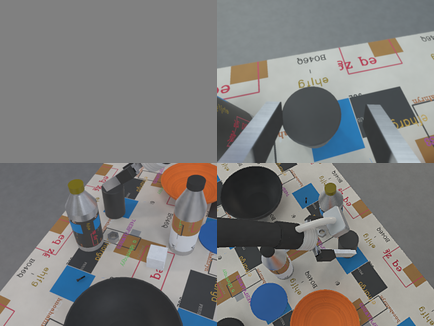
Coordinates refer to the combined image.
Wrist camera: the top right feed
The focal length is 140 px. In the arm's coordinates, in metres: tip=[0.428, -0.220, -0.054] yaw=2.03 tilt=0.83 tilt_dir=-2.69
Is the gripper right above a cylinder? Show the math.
Cylinder: pixel (311, 116)
Where the gripper would land if lowered straight down: (322, 119)
Offset right in the picture ≈ -0.010 m
Offset up in the picture ≈ 0.002 m
Picture right, in the arm's axes = (cos(yaw), sin(yaw)) = (cos(2.03), sin(2.03)) = (-0.443, 0.896)
Picture up, in the arm's axes = (-sin(yaw), cos(yaw)) = (-0.896, -0.443)
Move = offset right × picture right + offset up × picture up = -0.010 × (-0.443, 0.896) + 0.002 × (-0.896, -0.443) = (0.003, -0.010) m
New position = tip + move = (0.428, -0.220) + (0.003, -0.010) = (0.431, -0.230) m
Distance to move = √(0.003² + (-0.010)²) = 0.010 m
Lined up (within 0.02 m)? 0.010 < 0.02, so yes
